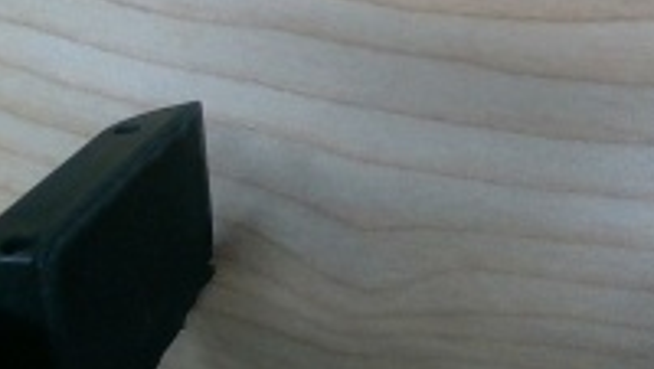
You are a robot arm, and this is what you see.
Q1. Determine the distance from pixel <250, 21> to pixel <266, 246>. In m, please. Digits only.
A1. 0.040

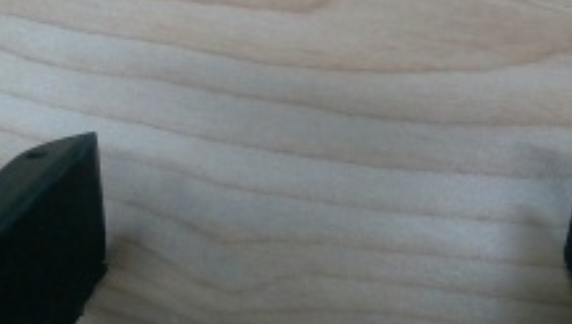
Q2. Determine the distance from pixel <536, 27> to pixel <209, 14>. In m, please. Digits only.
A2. 0.071

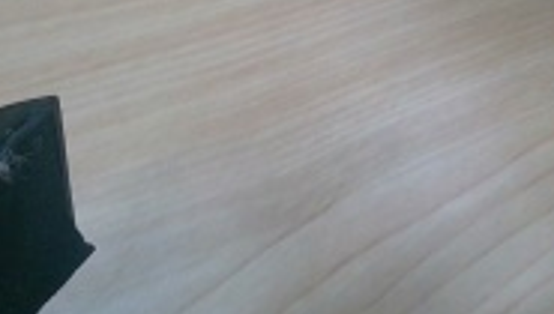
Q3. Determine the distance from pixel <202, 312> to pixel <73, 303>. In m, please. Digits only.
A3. 0.028

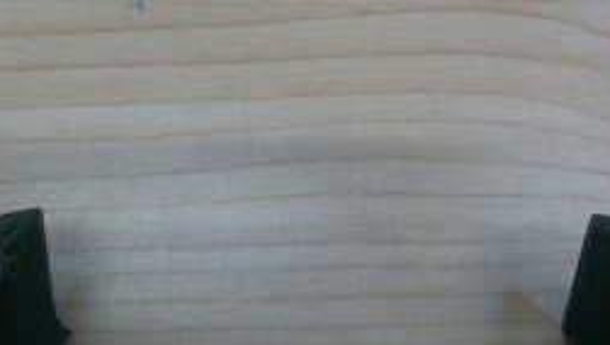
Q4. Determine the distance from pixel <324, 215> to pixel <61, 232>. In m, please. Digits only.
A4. 0.054

